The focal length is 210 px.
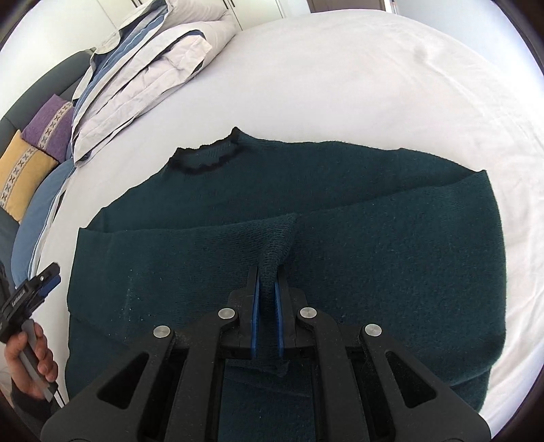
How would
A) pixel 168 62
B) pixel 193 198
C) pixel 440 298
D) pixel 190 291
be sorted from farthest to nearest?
pixel 168 62 > pixel 193 198 > pixel 190 291 > pixel 440 298

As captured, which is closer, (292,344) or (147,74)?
(292,344)

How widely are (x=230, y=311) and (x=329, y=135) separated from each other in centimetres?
17.6

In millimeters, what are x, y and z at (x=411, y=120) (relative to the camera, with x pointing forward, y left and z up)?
(164, -147, 106)

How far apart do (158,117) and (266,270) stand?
445 mm

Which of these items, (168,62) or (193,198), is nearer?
(193,198)

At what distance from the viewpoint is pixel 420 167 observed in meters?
0.132

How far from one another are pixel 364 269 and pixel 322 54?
1.348ft

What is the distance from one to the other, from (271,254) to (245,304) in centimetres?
4.4

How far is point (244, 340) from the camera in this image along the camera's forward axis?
0.223ft

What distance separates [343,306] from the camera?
0.108 meters

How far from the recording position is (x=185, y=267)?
147 millimetres

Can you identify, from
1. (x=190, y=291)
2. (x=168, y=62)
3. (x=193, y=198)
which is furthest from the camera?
(x=168, y=62)

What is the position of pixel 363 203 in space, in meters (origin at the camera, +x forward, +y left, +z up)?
(0.134, -0.063, 0.012)

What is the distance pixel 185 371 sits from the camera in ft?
0.155

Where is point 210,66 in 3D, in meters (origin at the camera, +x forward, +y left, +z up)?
(0.477, 0.183, 0.459)

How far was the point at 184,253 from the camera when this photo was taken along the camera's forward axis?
15.4 cm

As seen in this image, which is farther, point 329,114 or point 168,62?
point 168,62

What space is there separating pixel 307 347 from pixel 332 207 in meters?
0.100

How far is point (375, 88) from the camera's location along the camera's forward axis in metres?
0.206

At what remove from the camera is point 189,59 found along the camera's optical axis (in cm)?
37.0

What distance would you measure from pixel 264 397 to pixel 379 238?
124 mm

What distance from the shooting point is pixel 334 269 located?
0.120m
